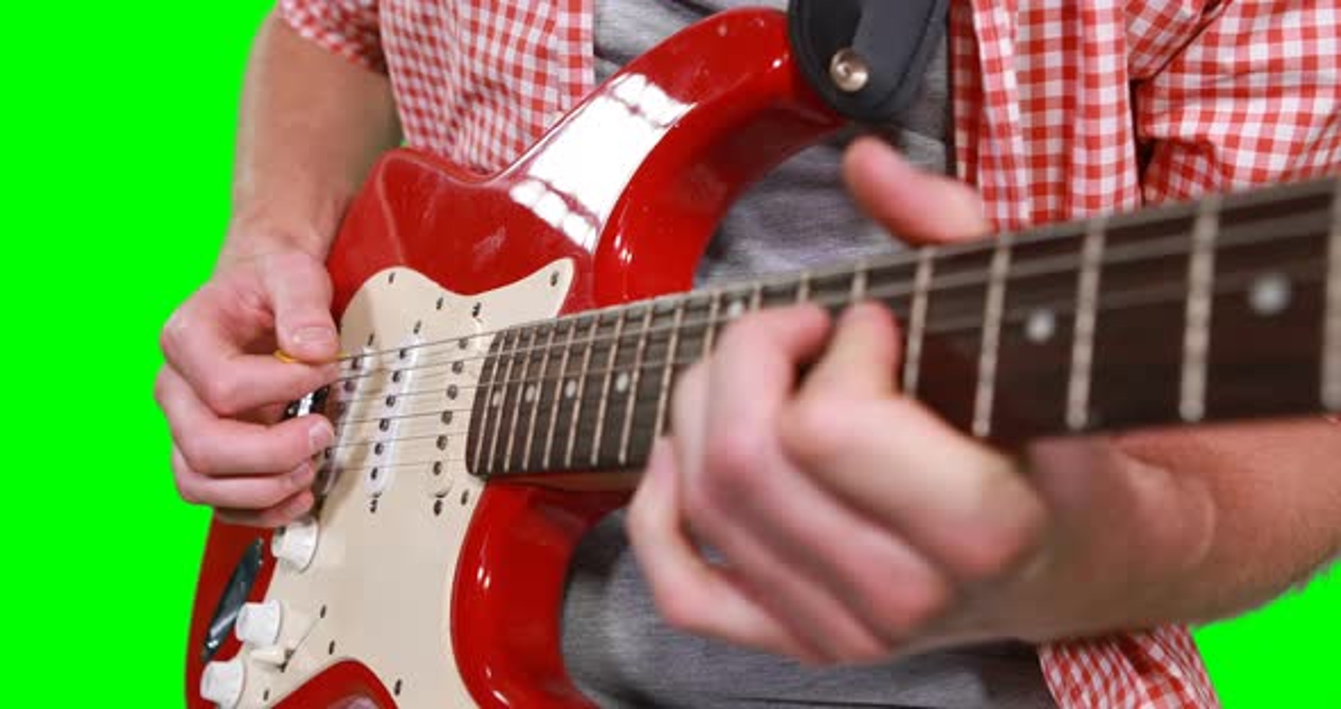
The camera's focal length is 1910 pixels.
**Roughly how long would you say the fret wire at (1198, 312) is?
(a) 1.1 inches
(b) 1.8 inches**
(b)

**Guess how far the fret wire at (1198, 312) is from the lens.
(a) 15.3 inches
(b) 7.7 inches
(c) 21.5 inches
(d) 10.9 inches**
(a)

